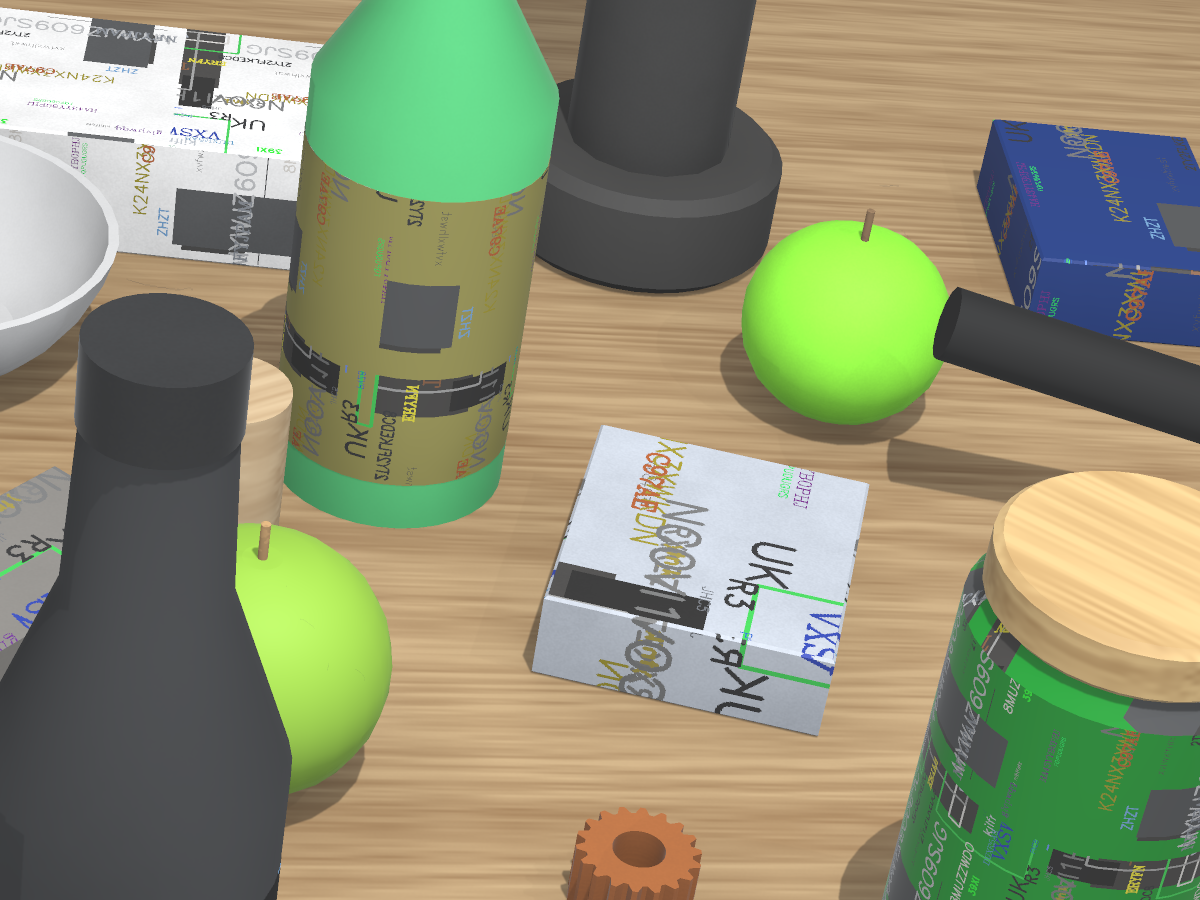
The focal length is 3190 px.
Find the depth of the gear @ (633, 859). 79.5 cm
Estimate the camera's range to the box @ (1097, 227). 105.6 cm
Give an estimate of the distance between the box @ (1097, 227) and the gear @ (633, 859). 35.1 cm
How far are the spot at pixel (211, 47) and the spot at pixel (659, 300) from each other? 16.9 cm
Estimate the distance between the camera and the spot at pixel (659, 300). 103.3 cm
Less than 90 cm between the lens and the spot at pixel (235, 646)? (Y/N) Y
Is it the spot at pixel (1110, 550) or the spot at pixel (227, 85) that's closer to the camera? the spot at pixel (1110, 550)
